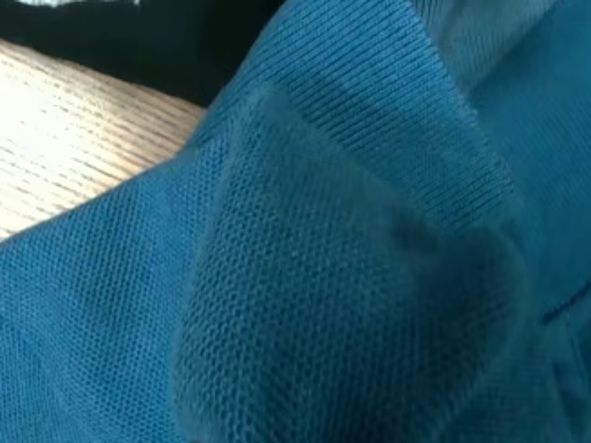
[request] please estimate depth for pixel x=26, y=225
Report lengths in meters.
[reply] About 0.162 meters.
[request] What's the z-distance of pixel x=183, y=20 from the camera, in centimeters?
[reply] About 13.3 centimeters.
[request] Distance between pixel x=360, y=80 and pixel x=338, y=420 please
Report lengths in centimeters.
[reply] About 6.2 centimeters.
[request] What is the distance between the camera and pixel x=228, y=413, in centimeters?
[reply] About 7.4 centimeters.
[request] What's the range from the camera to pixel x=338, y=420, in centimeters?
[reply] About 7.4 centimeters.
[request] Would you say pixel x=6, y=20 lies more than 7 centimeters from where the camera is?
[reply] Yes.
